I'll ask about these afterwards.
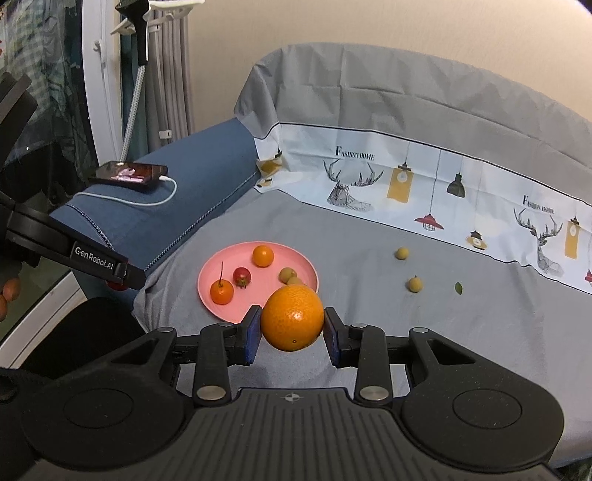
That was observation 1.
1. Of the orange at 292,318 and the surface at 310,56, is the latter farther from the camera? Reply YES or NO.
YES
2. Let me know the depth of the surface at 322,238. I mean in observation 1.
About 60.1 cm
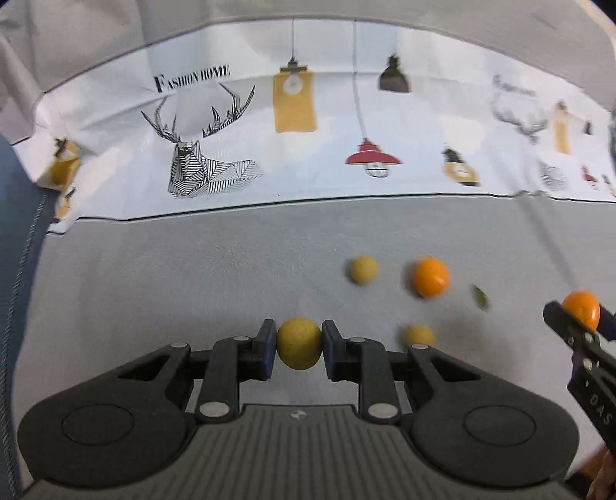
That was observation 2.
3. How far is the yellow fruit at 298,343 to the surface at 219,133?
About 35.1 cm
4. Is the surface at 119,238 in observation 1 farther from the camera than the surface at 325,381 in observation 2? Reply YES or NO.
YES
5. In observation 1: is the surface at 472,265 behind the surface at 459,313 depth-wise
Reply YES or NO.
YES
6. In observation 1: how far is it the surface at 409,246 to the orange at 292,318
About 53.1 cm
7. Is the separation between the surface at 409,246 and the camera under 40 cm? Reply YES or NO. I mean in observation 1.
NO
